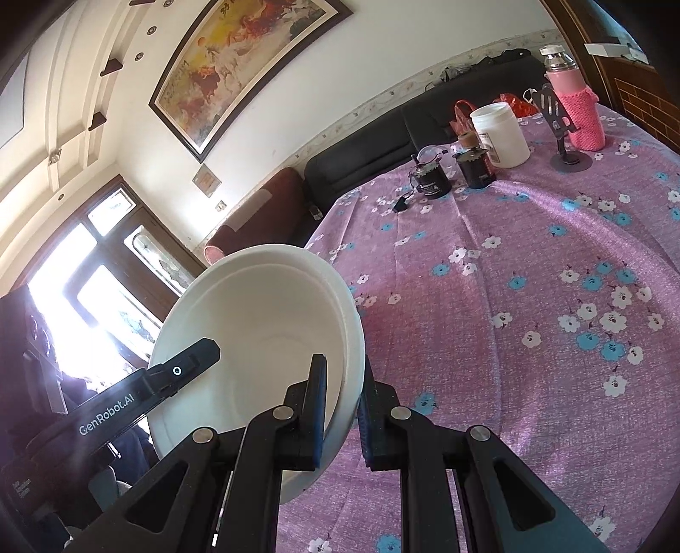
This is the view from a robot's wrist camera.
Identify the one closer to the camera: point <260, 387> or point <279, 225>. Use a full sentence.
Comparing how far point <260, 387> and point <279, 225> are from the camera, the nearer is point <260, 387>.
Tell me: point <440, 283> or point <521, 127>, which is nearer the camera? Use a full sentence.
Checking point <440, 283> against point <521, 127>, the one with less depth is point <440, 283>.
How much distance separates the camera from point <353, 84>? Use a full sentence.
The distance from the camera to point <353, 84> comes out to 4.2 ft.
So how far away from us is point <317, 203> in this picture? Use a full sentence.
Looking through the camera, point <317, 203> is about 5.7 ft away.
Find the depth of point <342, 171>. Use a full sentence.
The distance from the camera to point <342, 171> comes out to 5.1 ft.
